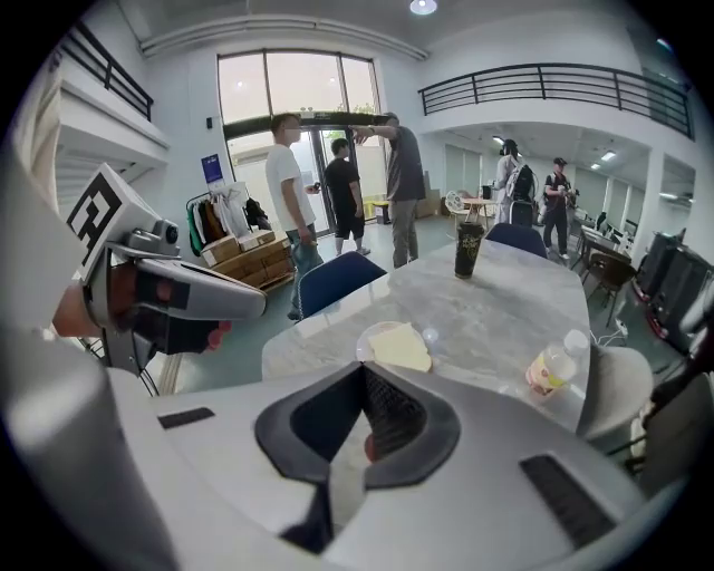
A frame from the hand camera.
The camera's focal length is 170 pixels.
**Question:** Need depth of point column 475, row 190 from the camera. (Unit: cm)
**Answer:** The camera is 470.8 centimeters from point column 475, row 190.

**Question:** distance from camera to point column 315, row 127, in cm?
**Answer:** That's 263.6 centimeters.

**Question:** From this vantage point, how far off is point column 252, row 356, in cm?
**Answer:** It's about 123.0 centimeters away.

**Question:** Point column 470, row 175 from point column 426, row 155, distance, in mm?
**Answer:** I get 1916 millimeters.

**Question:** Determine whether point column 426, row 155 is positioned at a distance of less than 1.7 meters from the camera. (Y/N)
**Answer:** N

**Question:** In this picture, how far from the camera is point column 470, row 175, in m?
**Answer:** Maybe 4.475 meters.

